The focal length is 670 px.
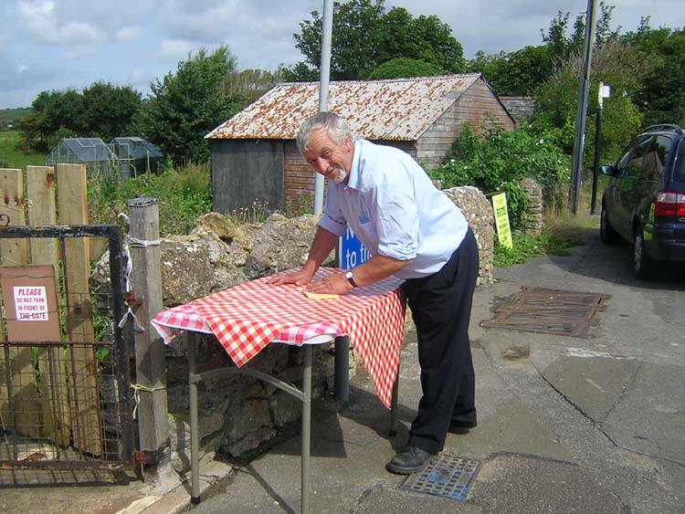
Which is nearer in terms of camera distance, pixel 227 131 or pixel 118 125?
pixel 227 131

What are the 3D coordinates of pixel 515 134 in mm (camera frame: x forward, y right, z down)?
(12062, 3101, -2193)

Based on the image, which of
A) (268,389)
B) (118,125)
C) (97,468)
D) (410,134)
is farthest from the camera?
(118,125)

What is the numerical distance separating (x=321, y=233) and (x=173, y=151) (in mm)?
23377

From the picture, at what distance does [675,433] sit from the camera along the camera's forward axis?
410 centimetres

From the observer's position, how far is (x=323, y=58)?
5547mm

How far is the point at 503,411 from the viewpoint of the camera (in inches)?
175

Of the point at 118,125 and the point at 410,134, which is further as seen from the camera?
the point at 118,125

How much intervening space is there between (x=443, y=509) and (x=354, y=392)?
1.57 metres

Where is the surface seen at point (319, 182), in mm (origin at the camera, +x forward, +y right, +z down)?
(5781, -200, -643)

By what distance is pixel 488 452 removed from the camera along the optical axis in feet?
12.6

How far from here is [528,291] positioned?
7793 millimetres

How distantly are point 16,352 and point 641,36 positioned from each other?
36.4 m

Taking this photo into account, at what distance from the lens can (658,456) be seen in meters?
3.80

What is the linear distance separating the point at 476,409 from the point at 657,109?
2688 centimetres

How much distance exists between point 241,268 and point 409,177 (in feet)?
4.61

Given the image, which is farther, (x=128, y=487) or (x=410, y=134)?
(x=410, y=134)

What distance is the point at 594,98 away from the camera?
1714cm

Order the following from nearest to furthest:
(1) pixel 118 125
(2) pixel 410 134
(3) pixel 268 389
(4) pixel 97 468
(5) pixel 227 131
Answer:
(4) pixel 97 468 < (3) pixel 268 389 < (2) pixel 410 134 < (5) pixel 227 131 < (1) pixel 118 125

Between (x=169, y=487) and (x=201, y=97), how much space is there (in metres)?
23.2

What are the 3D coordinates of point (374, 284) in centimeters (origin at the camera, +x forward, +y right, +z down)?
(372, 18, 15)

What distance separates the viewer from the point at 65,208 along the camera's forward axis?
336 cm

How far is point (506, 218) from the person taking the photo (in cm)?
990
